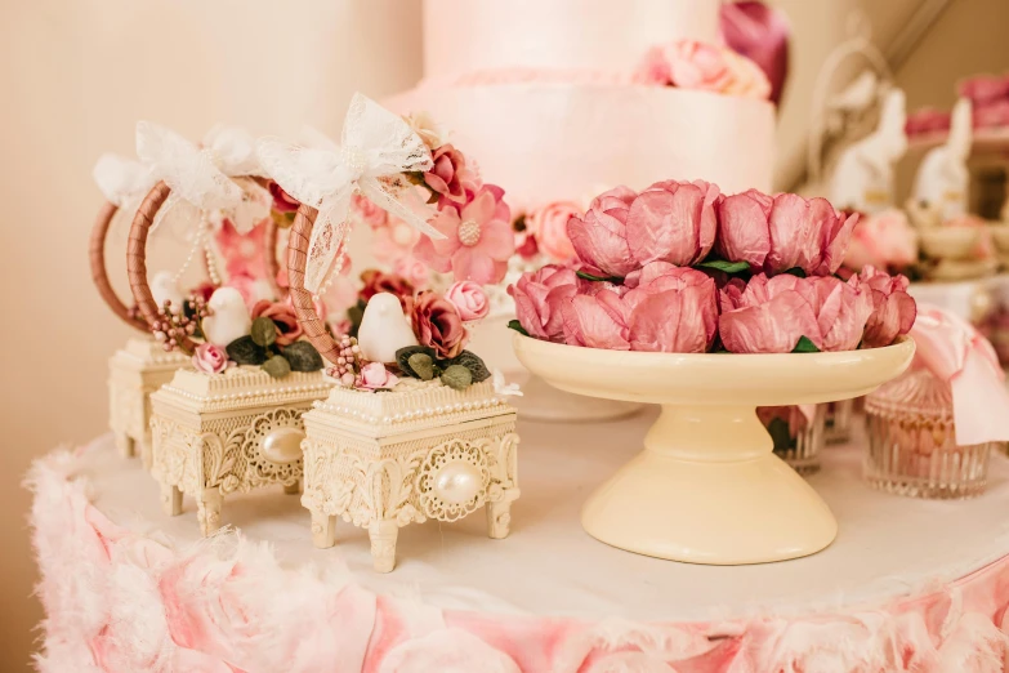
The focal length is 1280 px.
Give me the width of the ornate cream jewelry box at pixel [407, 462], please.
About 86 millimetres across.
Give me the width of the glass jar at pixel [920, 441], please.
About 62 millimetres across.
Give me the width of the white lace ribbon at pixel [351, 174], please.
About 72 millimetres across.
